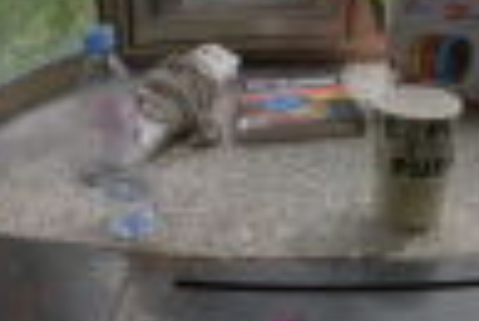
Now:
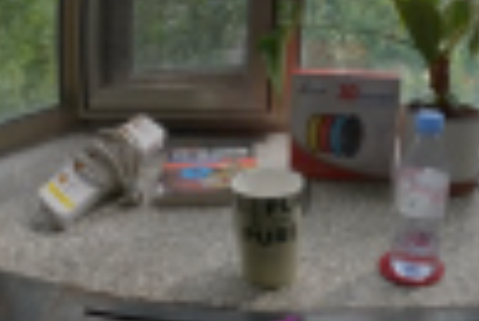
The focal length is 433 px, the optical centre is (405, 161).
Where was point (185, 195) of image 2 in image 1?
[275, 128]
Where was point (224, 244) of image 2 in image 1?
[340, 182]
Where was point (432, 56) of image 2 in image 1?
out of view
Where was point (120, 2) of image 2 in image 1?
out of view
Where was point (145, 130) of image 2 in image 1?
[217, 58]
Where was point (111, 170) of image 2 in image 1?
[182, 104]
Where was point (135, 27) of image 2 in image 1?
out of view
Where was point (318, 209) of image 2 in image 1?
hidden
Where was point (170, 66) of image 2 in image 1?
out of view
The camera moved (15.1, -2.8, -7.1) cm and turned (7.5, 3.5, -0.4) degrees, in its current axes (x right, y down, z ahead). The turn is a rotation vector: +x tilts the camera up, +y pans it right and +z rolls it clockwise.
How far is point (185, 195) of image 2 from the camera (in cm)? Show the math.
In image 1: (275, 128)
Lens distortion: too large to triangulate
Depth by eye ~ 66.2 cm
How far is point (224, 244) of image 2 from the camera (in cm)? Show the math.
In image 1: (340, 182)
Lens distortion: too large to triangulate
Depth by eye ~ 58.3 cm
